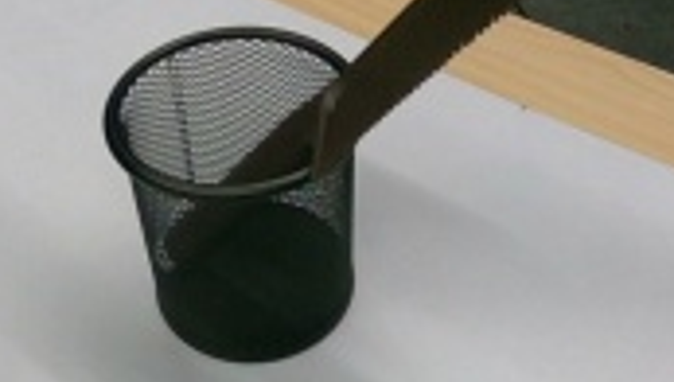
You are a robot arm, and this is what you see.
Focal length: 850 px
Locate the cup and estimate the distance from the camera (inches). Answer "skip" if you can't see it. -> column 239, row 196, 10.2 in
